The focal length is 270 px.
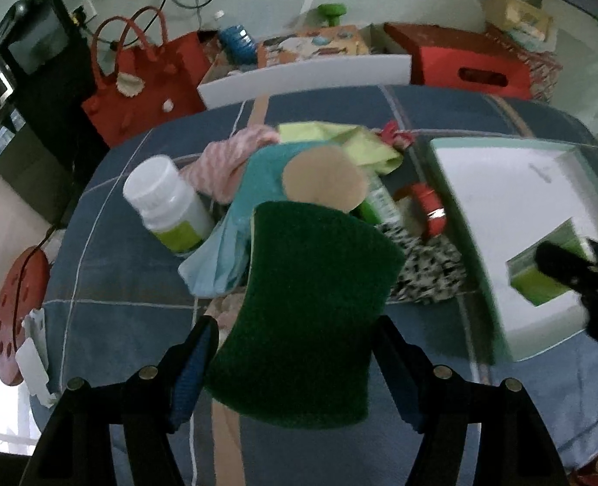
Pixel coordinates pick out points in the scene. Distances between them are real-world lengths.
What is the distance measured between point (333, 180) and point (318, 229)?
55 millimetres

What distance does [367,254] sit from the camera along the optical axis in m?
0.10

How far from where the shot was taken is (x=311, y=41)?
43.5cm

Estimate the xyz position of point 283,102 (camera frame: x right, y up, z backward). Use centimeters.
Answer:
(-2.3, 21.6, -36.7)

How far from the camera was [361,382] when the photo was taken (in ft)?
0.29

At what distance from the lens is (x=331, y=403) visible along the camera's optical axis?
0.08 meters

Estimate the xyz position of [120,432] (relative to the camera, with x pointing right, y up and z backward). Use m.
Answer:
(-0.160, -0.170, -0.152)

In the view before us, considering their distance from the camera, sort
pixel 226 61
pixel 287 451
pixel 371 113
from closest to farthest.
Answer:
pixel 287 451, pixel 371 113, pixel 226 61

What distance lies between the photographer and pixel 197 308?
0.700ft

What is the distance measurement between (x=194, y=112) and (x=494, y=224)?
518 millimetres

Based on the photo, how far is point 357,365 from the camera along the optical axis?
0.09m

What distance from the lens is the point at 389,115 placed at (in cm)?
30.8

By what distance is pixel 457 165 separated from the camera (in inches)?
9.25

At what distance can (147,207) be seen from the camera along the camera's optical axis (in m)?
0.18

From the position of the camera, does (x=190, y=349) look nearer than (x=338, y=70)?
Yes

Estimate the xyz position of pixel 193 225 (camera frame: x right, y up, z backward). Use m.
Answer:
(-0.096, 0.017, -0.228)

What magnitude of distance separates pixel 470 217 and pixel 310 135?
17.4 cm

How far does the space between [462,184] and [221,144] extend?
0.791 ft

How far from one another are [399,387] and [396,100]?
0.38 metres

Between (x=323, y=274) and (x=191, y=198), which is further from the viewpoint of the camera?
(x=191, y=198)

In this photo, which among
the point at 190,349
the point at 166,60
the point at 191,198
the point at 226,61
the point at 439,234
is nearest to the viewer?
the point at 190,349

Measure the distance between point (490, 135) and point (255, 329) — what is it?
36.5 centimetres

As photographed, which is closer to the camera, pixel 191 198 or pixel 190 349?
pixel 190 349
